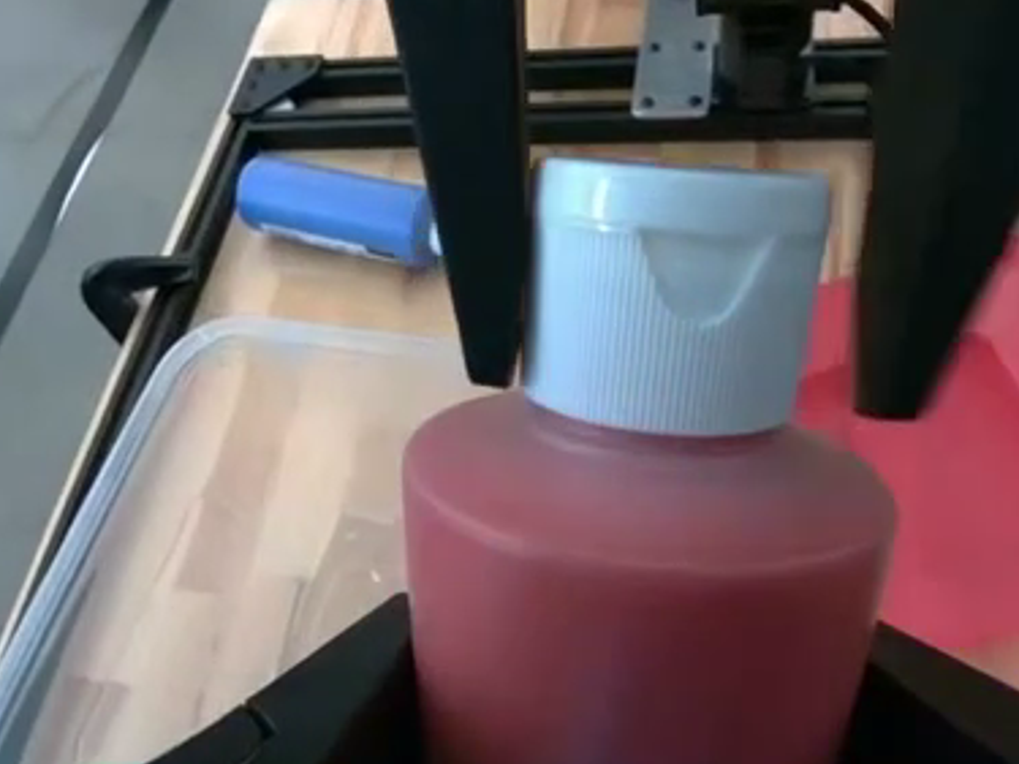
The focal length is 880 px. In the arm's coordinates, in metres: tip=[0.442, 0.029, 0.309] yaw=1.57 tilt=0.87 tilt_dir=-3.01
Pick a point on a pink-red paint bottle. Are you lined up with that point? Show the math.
Pink-red paint bottle: pixel (648, 626)
Where the gripper would land if lowered vertically: (612, 624)
Gap right in the image ≈ 0.005 m
Gap up in the image ≈ -0.014 m
Image right, in the arm's axes = (cos(yaw), sin(yaw)) = (cos(1.57), sin(1.57)) = (0.001, 1.000)
Image up, in the arm's axes = (-sin(yaw), cos(yaw)) = (-1.000, 0.001)
Move = gap right × image right + gap up × image up = 0.005 × (0.001, 1.000) + (-0.014) × (-1.000, 0.001) = (0.014, 0.005) m
Target = tip + move = (0.442, 0.029) + (0.014, 0.005) = (0.456, 0.034) m
Distance to move = √(0.014² + 0.005²) = 0.015 m
Lined up (within 0.02 m)? 0.015 < 0.02, so yes
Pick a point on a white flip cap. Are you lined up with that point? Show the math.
White flip cap: pixel (675, 286)
Where the gripper would land if lowered vertically: (612, 624)
Gap right in the image ≈ 0.010 m
Gap up in the image ≈ 0.012 m
Image right, in the arm's axes = (cos(yaw), sin(yaw)) = (cos(1.57), sin(1.57)) = (0.001, 1.000)
Image up, in the arm's axes = (-sin(yaw), cos(yaw)) = (-1.000, 0.001)
Move = gap right × image right + gap up × image up = 0.010 × (0.001, 1.000) + 0.012 × (-1.000, 0.001) = (-0.012, 0.010) m
Target = tip + move = (0.442, 0.029) + (-0.012, 0.010) = (0.430, 0.039) m
Distance to move = √((-0.012)² + 0.010²) = 0.016 m
Lined up (within 0.02 m)? 0.016 < 0.02, so yes
